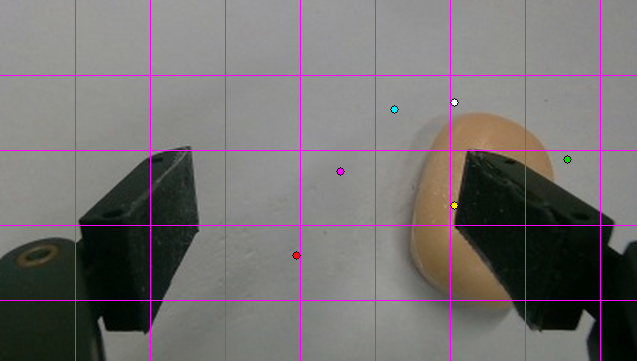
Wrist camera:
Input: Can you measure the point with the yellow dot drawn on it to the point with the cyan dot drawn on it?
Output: approximately 2.7 in
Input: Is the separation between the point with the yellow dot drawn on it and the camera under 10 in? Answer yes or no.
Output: yes
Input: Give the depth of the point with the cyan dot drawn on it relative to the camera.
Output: approximately 8.0 in
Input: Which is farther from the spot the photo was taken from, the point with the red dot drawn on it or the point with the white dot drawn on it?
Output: the point with the white dot drawn on it
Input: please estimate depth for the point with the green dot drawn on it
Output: approximately 8.1 in
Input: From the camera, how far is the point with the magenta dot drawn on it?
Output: approximately 7.1 in
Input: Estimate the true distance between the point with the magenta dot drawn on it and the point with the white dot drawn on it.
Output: approximately 3.2 in
